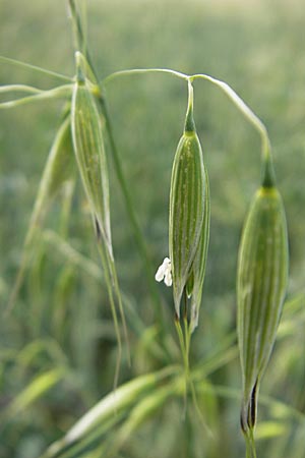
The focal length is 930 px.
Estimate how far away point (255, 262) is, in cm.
9.4
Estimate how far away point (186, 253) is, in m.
0.103
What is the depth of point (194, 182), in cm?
10.1
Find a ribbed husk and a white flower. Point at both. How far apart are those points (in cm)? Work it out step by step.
Ribbed husk: at (259, 292), depth ≈ 9.5 cm
White flower: at (165, 272), depth ≈ 10.7 cm
Gap across the image ≈ 1.0 cm
Depth gap = 10.7 - 9.5 = 1.2 cm
Straight-line distance = √(gap across the image² + depth gap²) = √(1.0² + 1.2²) = 1.6 cm
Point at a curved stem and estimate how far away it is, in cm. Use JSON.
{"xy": [243, 110], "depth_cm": 8.5}
